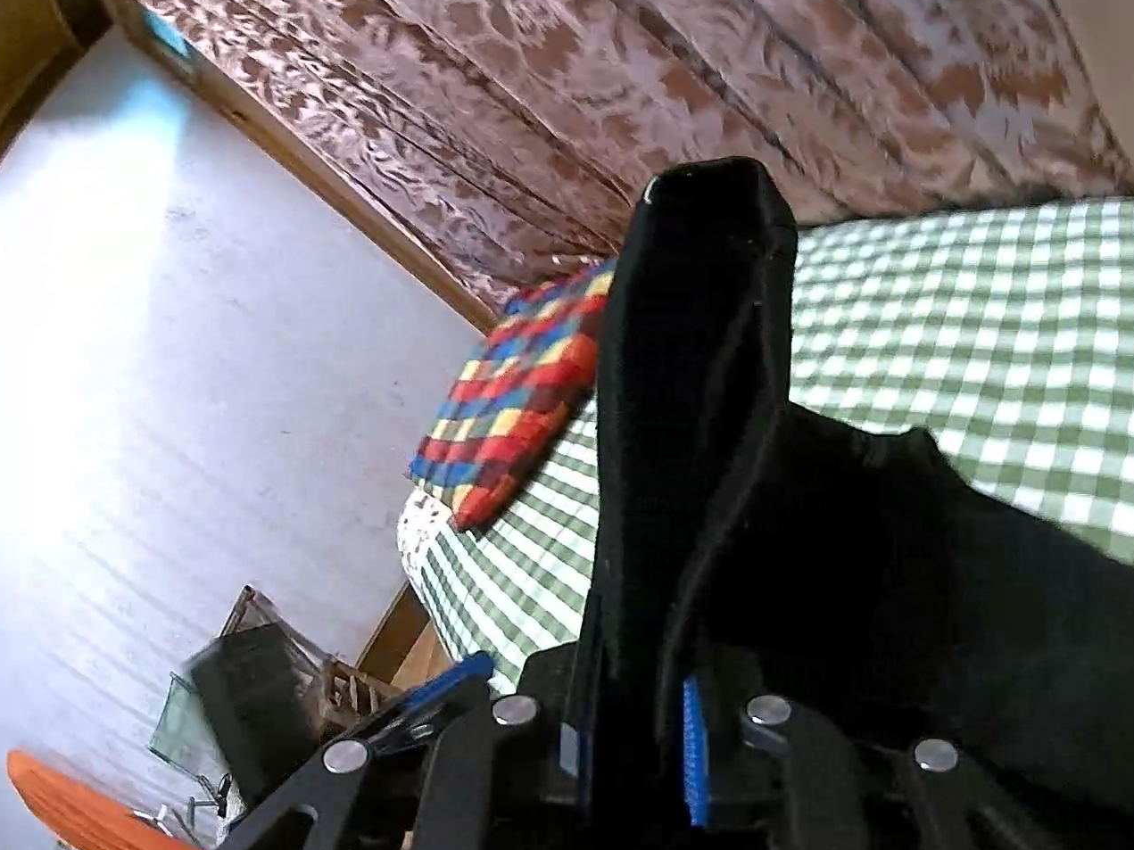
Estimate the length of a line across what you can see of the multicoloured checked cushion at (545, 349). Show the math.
Physical size ~ 39.9 cm
Edges: (442, 500), (606, 262)
Size in pixels = sqrt((606 - 442)**2 + (500 - 262)**2) = 289 px
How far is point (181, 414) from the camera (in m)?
1.330
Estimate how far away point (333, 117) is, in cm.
65.8
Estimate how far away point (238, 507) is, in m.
1.509
